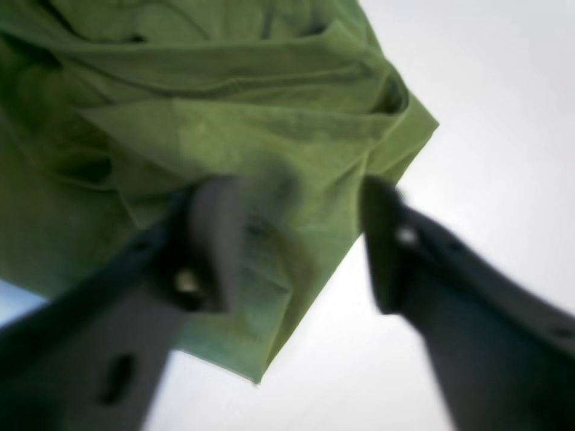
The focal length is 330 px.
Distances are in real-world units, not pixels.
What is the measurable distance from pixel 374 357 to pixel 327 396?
0.05 meters

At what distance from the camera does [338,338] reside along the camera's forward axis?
0.24m

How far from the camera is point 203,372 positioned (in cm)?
23.7

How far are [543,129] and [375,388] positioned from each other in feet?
0.76

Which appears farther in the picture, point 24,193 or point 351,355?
point 351,355

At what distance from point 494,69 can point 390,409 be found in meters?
0.27

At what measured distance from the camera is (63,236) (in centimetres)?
17.9

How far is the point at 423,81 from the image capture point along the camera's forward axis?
226mm

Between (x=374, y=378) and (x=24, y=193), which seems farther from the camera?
(x=374, y=378)

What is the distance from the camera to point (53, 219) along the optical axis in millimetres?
178

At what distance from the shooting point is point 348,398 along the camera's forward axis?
0.25m

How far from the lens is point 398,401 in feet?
0.82

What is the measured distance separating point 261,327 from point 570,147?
10.43 inches

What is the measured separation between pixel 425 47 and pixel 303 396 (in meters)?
0.27

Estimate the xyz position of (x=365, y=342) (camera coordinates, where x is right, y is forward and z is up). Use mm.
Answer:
(58, 242, -94)

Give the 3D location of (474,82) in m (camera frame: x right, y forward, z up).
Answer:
(0.134, 0.229, 0.095)

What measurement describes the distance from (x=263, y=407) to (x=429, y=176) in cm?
20.8

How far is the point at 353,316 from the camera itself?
0.785ft

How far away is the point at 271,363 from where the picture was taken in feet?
0.78

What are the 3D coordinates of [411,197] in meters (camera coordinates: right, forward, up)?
(0.090, 0.234, 0.013)
